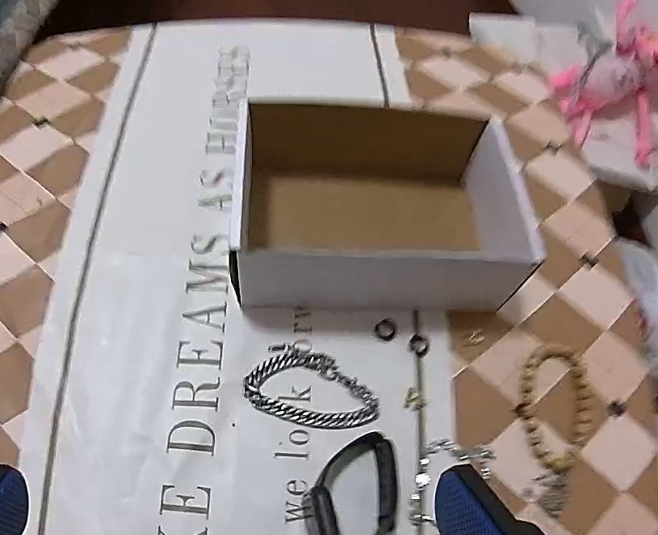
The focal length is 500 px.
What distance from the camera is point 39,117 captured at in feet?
1.27

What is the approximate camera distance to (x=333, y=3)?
4.313 ft

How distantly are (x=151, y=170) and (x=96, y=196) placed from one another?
4.7 cm

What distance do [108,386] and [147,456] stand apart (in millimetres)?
52

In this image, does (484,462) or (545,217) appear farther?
(545,217)

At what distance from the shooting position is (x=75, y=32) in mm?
1160

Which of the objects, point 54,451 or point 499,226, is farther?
point 499,226

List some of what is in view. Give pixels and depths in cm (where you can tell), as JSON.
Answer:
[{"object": "table", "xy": [96, 113], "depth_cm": 39.2}, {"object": "black watch band", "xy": [350, 498]}, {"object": "heavy silver chain", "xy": [309, 393]}, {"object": "cardboard box", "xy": [375, 201], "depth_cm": 37.0}]

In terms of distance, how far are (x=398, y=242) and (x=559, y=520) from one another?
0.725ft

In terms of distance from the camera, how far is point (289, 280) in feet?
0.95

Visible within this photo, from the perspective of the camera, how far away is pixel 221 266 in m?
0.33

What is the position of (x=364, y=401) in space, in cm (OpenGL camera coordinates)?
(2.3, -8.1, -29.6)

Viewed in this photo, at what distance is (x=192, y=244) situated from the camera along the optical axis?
1.100 ft

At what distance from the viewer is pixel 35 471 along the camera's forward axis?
0.24 metres

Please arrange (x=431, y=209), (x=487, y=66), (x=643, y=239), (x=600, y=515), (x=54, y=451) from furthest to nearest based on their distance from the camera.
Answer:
1. (x=643, y=239)
2. (x=487, y=66)
3. (x=431, y=209)
4. (x=600, y=515)
5. (x=54, y=451)

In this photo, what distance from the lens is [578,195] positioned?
0.41m

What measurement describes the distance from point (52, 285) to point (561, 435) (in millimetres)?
366

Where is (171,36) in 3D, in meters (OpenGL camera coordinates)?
(-0.150, 0.244, -0.457)
